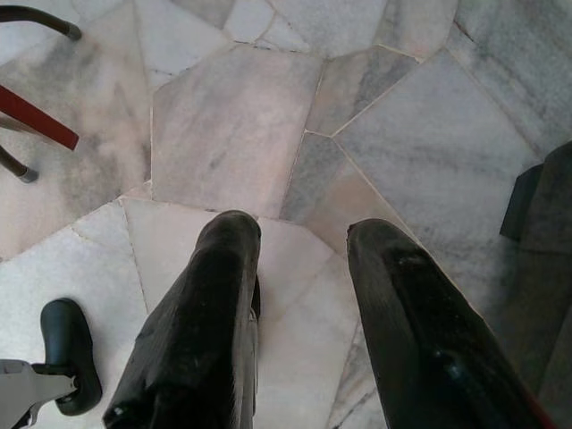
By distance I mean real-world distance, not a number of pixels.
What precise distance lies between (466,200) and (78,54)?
2.513 feet

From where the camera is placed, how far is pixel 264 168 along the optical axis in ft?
2.155

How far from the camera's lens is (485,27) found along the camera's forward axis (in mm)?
694

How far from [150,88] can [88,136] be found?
5.55 inches

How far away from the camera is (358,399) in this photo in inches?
25.45

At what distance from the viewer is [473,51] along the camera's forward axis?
689mm

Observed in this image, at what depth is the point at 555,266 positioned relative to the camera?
19.28 inches

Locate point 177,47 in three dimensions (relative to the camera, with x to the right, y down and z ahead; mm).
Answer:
(-197, -299, 666)

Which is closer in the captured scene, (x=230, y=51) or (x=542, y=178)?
(x=542, y=178)

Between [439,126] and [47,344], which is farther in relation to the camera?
[439,126]

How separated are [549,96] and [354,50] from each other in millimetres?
389

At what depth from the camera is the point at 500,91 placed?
68.7cm

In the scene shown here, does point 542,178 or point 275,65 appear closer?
point 542,178

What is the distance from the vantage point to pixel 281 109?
66.5cm

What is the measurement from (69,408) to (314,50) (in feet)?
2.425

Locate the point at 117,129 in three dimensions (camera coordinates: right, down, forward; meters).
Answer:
(-0.301, -0.146, 0.652)

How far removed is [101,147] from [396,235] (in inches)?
26.37

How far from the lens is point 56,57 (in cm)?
65.7

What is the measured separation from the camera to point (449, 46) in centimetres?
68.7

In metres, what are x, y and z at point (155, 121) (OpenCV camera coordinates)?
(-0.234, -0.161, 0.656)

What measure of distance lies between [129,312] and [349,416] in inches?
17.14
